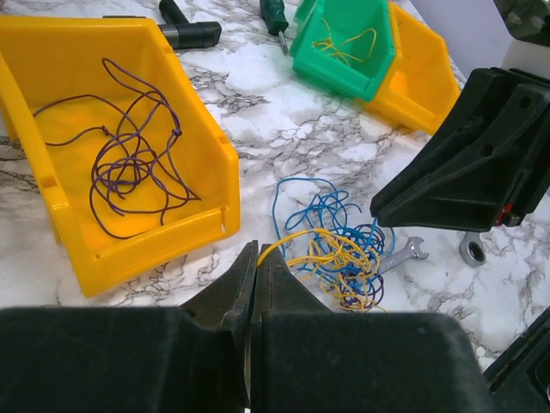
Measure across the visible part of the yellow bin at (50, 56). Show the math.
Physical size ≈ 18.0 cm
Edges: (64, 19), (174, 256)
Size in the image = sqrt((174 - 64)^2 + (256 - 19)^2) = 261 px
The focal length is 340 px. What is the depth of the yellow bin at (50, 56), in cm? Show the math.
Distance from the camera = focal length * physical size / size in the image = 340 * 18.0 / 261 = 23.4 cm
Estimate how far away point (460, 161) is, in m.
0.219
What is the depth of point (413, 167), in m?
0.242
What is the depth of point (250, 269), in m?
0.111
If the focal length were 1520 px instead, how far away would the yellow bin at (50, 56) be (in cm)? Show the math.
Distance from the camera = focal length * physical size / size in the image = 1520 * 18.0 / 261 = 104.8 cm
